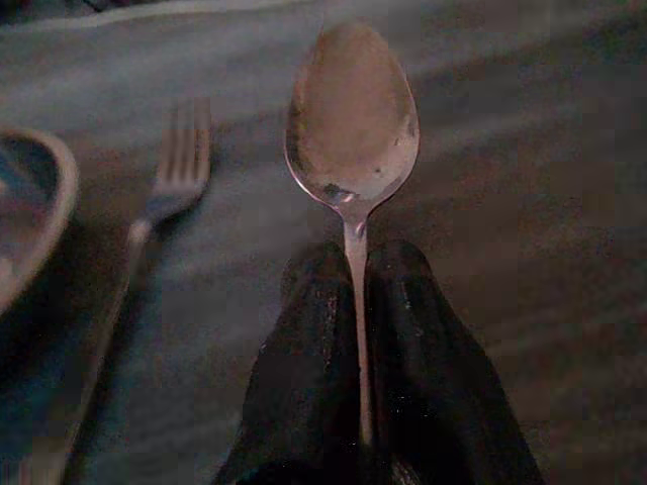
### Length of the straight line joining the surface at <440, 373> and the spoon at <352, 116> (cm)?
8.5 centimetres

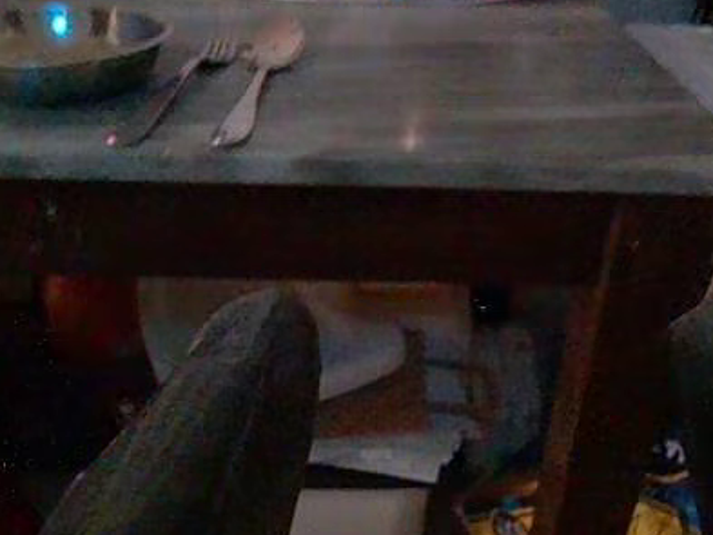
### Length of the straight line joining the fork at <180, 78> and the spoon at <262, 60> (cm)?
5.7 centimetres

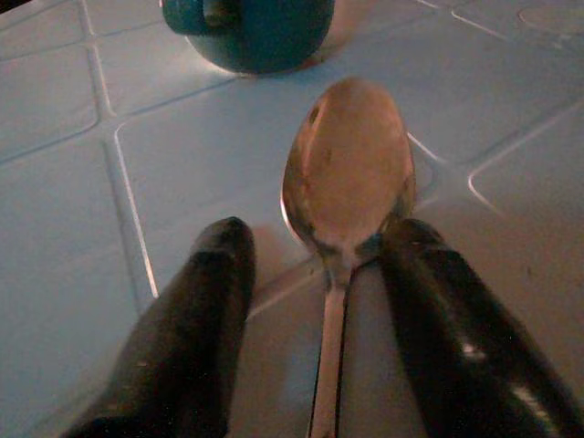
### Length of the straight line joining the surface at <266, 102> and the metal spoon at <347, 172> (cm)?
7.6 centimetres

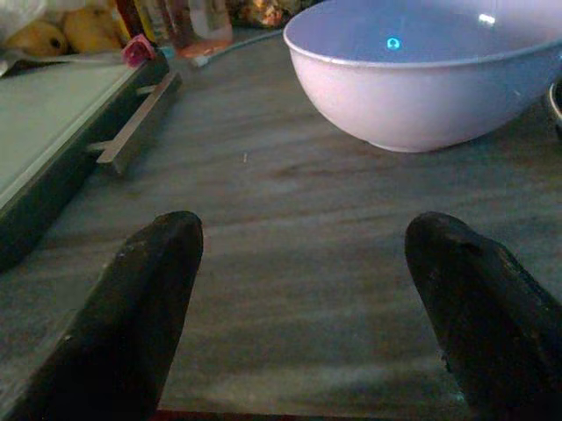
### Length of the straight line joining the lilac bowl at <422, 79> and the surface at <361, 95> (cm)?
2.8 centimetres

